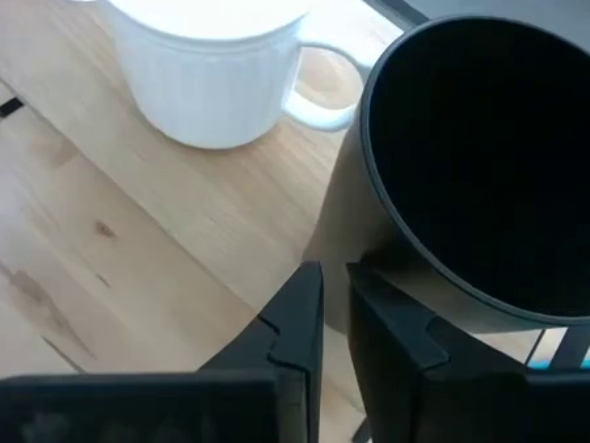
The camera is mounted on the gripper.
| the black cup observed depth (cm) | 14.6 |
| the white mug depth along approach from fingertips (cm) | 6.4 |
| the black cup offset from gripper (L/R) (cm; use signs: + is right) | 5.9 |
| TCP vertical move in camera frame for the white mug | up |
| required lateral move for the white mug | left |
